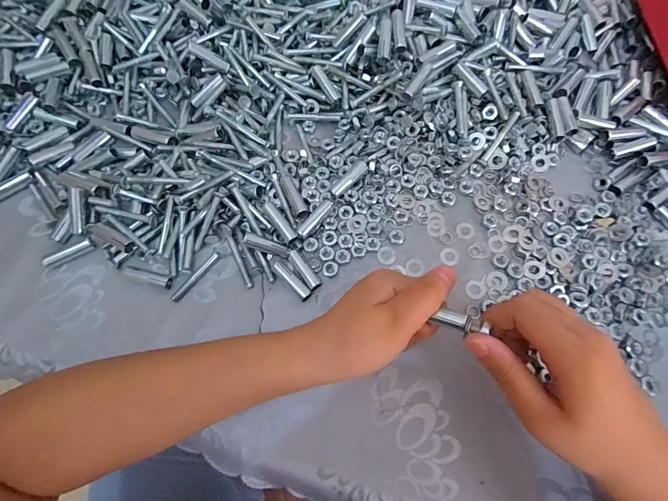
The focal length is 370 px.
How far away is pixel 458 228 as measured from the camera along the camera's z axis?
1.068 feet

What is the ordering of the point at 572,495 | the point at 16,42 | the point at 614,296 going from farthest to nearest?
the point at 16,42
the point at 614,296
the point at 572,495

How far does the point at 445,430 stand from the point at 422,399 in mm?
26

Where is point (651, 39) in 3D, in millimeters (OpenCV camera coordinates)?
(335, -223, 385)

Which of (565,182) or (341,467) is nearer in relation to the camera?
(341,467)

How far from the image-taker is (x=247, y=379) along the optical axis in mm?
221

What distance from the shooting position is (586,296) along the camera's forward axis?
292 mm

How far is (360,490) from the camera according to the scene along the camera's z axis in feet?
0.837

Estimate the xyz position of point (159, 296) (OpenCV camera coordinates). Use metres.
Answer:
(-0.145, 0.038, 0.302)

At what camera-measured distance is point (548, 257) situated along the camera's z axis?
0.308 meters

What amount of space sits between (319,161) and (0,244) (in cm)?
29.2

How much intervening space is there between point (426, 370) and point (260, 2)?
39.1 centimetres

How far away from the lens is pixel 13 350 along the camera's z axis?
29.1 cm

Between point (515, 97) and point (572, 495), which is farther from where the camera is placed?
point (515, 97)

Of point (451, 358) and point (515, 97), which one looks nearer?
point (451, 358)

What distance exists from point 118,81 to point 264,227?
0.742ft

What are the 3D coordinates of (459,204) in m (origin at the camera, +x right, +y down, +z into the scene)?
(0.114, -0.042, 0.333)

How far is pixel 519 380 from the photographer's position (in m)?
0.201

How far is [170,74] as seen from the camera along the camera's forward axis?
0.354 m

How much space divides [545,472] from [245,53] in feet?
1.437

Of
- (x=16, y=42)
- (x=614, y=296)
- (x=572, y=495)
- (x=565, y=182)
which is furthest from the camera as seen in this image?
(x=16, y=42)

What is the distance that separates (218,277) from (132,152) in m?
0.149

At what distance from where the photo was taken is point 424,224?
0.327 metres
